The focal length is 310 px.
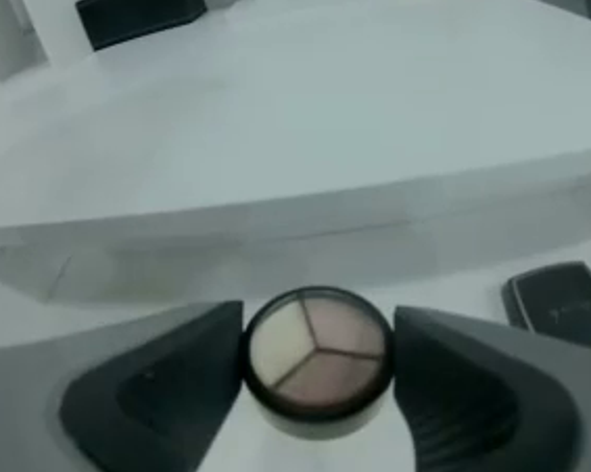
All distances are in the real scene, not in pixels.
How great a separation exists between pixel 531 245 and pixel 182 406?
25.4cm

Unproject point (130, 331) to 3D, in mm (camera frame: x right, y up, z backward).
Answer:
(-40, -25, -75)

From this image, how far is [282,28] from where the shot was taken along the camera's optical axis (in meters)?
0.295

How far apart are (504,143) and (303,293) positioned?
99 millimetres

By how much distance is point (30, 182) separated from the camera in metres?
0.167

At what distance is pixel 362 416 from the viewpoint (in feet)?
0.312

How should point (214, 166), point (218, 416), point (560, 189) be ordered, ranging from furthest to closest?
point (560, 189), point (214, 166), point (218, 416)

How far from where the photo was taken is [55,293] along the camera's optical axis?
273 millimetres

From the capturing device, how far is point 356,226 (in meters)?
0.260

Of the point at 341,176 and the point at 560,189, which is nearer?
the point at 341,176

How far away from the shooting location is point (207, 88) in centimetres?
20.6

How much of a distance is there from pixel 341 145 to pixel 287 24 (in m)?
0.267

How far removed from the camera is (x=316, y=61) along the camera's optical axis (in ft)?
0.669

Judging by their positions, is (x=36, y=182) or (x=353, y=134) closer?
(x=353, y=134)

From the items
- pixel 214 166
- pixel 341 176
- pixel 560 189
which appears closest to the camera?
pixel 341 176

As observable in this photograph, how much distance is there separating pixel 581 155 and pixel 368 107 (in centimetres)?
10.1

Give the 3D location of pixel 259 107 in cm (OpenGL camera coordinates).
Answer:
(-2.1, 7.2, -16.8)

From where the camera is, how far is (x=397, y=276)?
0.745ft

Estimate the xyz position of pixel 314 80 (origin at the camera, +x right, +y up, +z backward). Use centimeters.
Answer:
(1.1, 9.7, -18.1)

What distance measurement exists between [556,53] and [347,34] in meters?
0.174

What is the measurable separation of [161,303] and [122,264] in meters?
0.070

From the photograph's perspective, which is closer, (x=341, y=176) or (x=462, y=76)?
(x=341, y=176)

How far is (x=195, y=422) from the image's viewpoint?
3.27 inches
